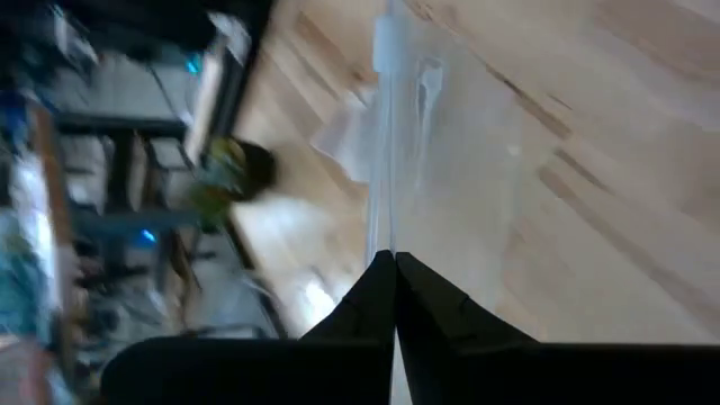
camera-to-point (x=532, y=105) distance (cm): 28.7
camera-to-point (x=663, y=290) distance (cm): 23.7
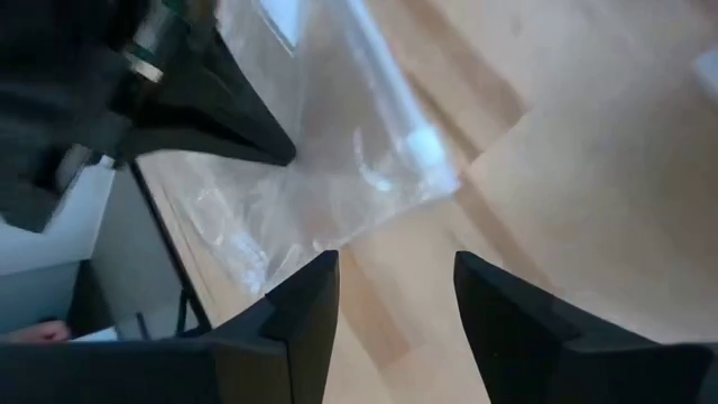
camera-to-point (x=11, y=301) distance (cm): 272.8
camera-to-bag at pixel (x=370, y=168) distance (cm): 16.6
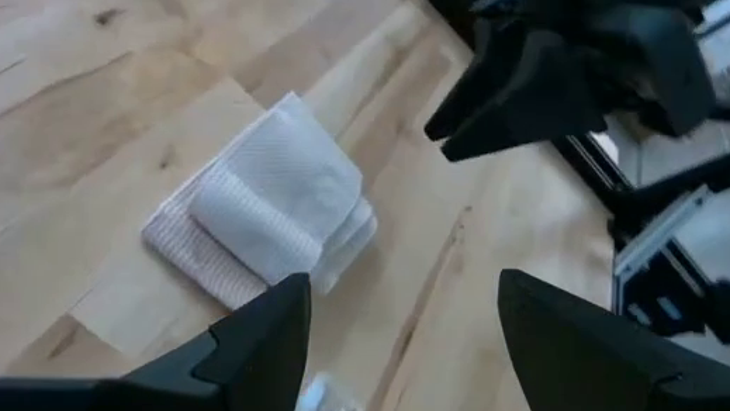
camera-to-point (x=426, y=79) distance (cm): 47.7
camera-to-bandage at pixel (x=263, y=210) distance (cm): 24.4
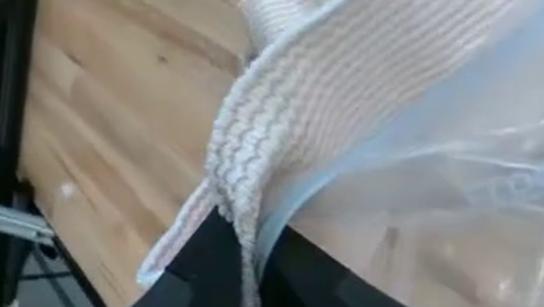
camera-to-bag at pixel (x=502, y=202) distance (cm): 22.0
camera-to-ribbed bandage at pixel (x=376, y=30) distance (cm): 11.5
